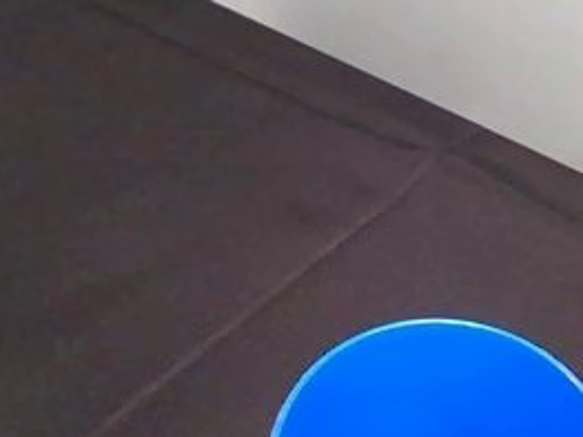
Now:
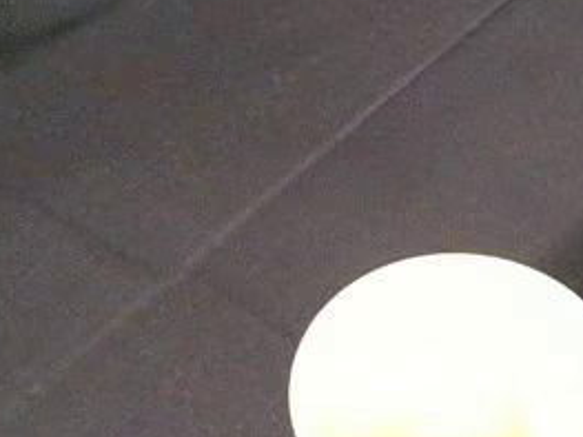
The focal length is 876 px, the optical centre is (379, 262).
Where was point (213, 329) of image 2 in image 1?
out of view
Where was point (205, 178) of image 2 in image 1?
out of view
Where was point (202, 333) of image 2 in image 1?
out of view
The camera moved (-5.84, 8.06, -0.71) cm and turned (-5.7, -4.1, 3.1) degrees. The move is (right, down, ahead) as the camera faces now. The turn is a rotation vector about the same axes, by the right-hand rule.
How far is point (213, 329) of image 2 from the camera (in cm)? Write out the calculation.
Match in image 1: out of view, so can't triangulate
Depth by eye ~ 28.1 cm
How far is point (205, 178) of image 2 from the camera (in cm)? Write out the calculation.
Match in image 1: out of view, so can't triangulate
Depth by eye ~ 32.9 cm
